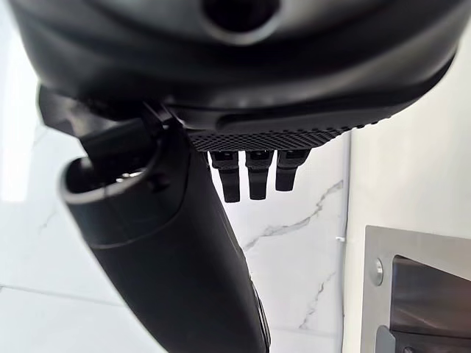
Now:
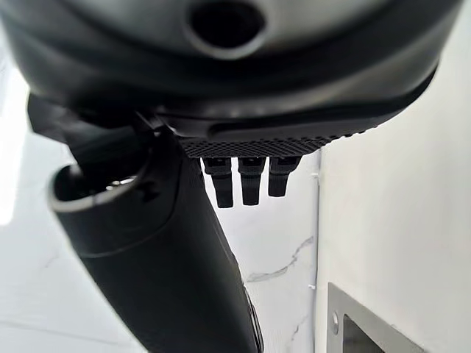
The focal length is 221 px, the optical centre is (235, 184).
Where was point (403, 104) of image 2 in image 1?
on the gripper
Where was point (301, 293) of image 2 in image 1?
[327, 247]
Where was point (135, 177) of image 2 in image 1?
moved
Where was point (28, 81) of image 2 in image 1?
moved
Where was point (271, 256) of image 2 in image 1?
[291, 207]
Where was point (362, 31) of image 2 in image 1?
on the gripper
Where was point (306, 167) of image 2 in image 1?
hidden
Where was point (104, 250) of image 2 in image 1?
on the gripper
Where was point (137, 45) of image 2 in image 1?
on the gripper
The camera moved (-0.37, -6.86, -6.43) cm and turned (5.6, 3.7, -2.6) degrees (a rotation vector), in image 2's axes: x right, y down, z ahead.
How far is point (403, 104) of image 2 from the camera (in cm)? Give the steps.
Same point in image 1: it moves with the camera, so can't triangulate
Depth by eye ~ 6.4 cm
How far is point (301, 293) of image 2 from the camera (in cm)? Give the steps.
Same point in image 1: (327, 247)
Lens distortion: small
With the camera's turn undone = (327, 247) rotated by (-5.6, -3.7, 2.6) degrees = (310, 273)
Shift in y = 273 - 293 = -20 px
Pixels from centre = 273 - 184 = 89 px
Depth = (focal length * move down - pixels from centre * move ahead) / shift = (221 * (-6.86) - 89 * (-6.43)) / (-20) = (-1516.06 - (-572.27)) / (-20) = -943.79 / (-20) = 47.2 cm
